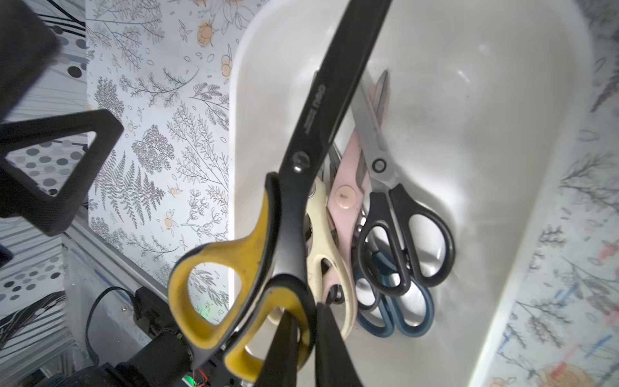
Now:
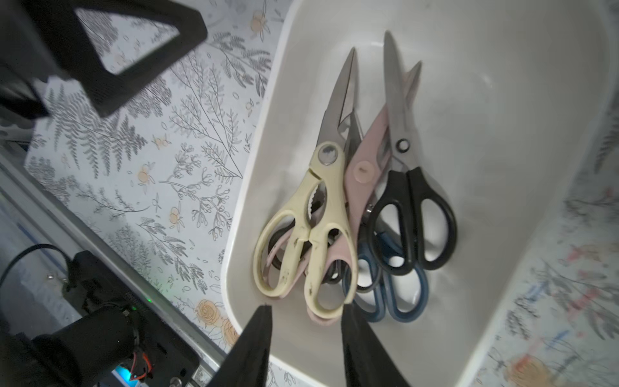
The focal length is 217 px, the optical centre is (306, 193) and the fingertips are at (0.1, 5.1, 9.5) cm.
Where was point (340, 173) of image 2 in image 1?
[321, 203]
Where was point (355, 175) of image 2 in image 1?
[337, 201]
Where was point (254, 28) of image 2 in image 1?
[225, 73]
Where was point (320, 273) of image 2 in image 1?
[319, 299]
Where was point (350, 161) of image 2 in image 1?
[332, 188]
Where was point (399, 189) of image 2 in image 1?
[382, 210]
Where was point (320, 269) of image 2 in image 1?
[318, 296]
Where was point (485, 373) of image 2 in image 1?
[514, 382]
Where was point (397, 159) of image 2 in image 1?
[375, 180]
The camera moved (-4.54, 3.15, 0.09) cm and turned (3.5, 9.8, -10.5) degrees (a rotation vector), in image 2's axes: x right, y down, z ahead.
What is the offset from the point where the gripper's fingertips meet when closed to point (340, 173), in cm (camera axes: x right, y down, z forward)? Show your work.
In image 1: (321, 203)
Lens distortion: small
Without the rotation = (321, 203) rotated by (-3.5, -9.8, 10.5) degrees = (281, 216)
Disparity in x = 281 - 340 = -59 px
Pixels from centre = 281 - 306 = -25 px
Depth = (focal length * move right - pixels from centre * move ahead) / disparity = (217 * (-4.54) - (-25) * 0.09) / (-59) = (-985.18 - (-2.25)) / (-59) = -982.93 / (-59) = 16.7 cm
Right of the camera = (x - centre x) * depth / focal length = (340 - 306) * 16.7 / 217 = 2.6 cm
Down from the camera = (y - centre y) * depth / focal length = (173 - 193) * 16.7 / 217 = -1.5 cm
From the fingertips = (right, down, depth) - fingertips = (2.6, -1.5, 16.7) - (0.1, 5.1, 9.5) = (2.5, -6.6, 7.2) cm
Between the fingers? no
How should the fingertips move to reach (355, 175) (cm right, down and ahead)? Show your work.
In image 1: (337, 201)
Lens distortion: small
Without the rotation = (337, 201) rotated by (-3.5, -9.8, 10.5) degrees = (297, 216)
Disparity in x = 297 - 355 = -58 px
Pixels from centre = 297 - 306 = -9 px
Depth = (focal length * move right - pixels from centre * move ahead) / disparity = (217 * (-4.54) - (-9) * 0.09) / (-58) = (-985.18 - (-0.81)) / (-58) = -984.37 / (-58) = 17.0 cm
Right of the camera = (x - centre x) * depth / focal length = (355 - 306) * 17.0 / 217 = 3.8 cm
Down from the camera = (y - centre y) * depth / focal length = (175 - 193) * 17.0 / 217 = -1.4 cm
From the fingertips = (right, down, depth) - fingertips = (3.8, -1.4, 17.0) - (0.1, 5.1, 9.5) = (3.7, -6.5, 7.5) cm
Between the fingers? no
